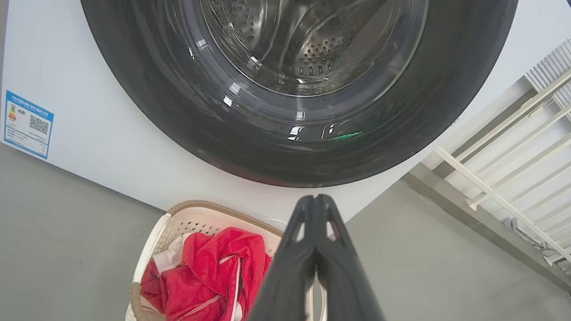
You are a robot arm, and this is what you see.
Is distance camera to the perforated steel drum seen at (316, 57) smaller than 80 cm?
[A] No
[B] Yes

[B]

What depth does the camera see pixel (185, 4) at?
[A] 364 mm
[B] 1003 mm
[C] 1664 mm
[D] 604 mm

[A]

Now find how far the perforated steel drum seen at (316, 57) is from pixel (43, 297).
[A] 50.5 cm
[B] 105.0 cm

[A]

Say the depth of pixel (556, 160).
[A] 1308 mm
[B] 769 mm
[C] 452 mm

[A]

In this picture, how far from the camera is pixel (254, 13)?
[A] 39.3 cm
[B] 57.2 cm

[A]

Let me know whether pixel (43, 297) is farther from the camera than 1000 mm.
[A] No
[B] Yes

[A]

